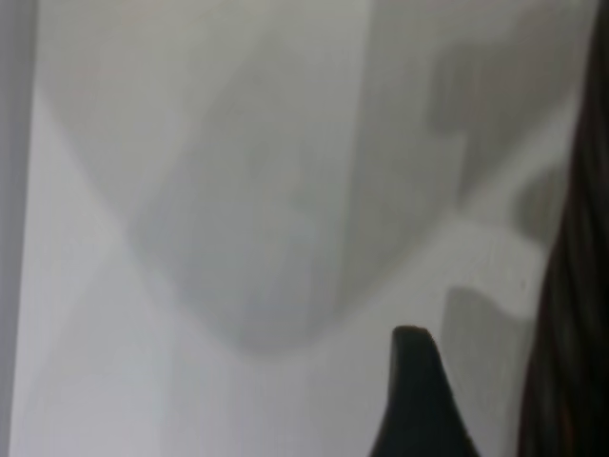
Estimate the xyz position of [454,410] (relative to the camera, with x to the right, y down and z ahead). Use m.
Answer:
(0.023, 0.028, 0.094)

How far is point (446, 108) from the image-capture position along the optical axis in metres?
0.191

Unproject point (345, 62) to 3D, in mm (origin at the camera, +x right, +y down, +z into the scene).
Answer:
(12, -61, 207)

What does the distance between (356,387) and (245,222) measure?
75 millimetres

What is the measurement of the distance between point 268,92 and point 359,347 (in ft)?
0.330

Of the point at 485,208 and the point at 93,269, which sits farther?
the point at 93,269

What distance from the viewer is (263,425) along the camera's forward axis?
229 millimetres

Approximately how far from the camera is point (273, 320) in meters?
0.226

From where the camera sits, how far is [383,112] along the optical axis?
0.658ft

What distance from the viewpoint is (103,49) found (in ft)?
0.860

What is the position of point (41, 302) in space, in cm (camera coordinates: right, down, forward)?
(-13.4, 3.3, 29.2)

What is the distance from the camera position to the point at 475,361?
19.0 cm

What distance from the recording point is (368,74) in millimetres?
203

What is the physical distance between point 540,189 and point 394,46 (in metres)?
0.068

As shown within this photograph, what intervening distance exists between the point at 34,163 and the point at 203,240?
0.360 ft

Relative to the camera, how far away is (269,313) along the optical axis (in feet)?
0.742

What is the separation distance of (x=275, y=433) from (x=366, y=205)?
0.316 ft

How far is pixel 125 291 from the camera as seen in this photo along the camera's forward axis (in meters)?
0.263

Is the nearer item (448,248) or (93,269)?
(448,248)

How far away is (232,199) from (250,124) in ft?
0.100

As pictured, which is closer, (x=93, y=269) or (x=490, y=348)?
(x=490, y=348)
